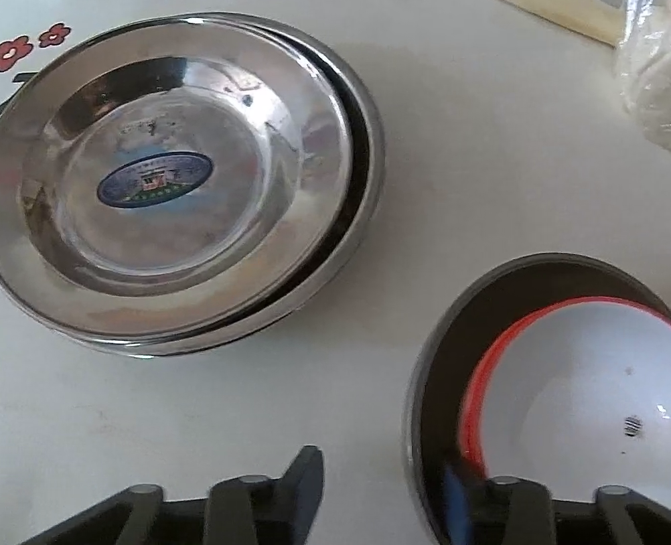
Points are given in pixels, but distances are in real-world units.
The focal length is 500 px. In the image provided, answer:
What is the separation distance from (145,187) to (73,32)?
144mm

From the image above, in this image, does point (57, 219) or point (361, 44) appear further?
point (361, 44)

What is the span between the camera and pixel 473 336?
155 mm

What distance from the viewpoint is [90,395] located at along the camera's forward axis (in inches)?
7.11

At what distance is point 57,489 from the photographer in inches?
6.48

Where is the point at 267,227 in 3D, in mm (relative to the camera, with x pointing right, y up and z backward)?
(-27, 18, -200)

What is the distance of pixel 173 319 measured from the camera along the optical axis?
17.1cm

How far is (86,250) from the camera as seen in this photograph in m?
0.193

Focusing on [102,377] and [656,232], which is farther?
[656,232]

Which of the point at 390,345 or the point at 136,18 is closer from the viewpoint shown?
the point at 390,345

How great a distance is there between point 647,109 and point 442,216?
16.2 centimetres

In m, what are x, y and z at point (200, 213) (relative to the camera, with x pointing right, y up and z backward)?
(-0.058, 0.026, -0.208)

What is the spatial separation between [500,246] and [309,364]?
105 mm

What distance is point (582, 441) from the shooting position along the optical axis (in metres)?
0.147

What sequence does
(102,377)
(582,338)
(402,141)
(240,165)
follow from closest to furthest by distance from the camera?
(582,338)
(102,377)
(240,165)
(402,141)

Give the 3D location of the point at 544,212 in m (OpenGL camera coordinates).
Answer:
(0.105, 0.032, -0.236)

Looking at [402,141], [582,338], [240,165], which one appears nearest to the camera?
[582,338]

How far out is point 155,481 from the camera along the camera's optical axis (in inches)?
6.74

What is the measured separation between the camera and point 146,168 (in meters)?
0.213

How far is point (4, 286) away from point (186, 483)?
10.3cm

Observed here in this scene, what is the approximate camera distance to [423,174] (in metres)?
0.236

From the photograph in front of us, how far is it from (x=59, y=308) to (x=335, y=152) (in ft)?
0.408

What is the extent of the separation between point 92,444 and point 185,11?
243 mm
